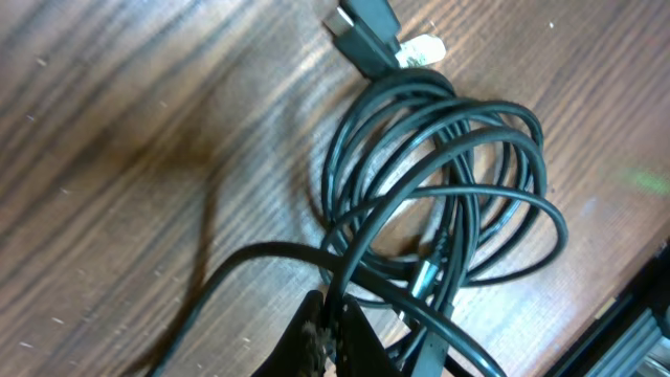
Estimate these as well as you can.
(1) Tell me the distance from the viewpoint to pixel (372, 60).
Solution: 12.2 cm
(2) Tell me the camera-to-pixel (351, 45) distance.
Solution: 11.9 cm
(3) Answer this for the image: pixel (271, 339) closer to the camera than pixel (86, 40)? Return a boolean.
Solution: false
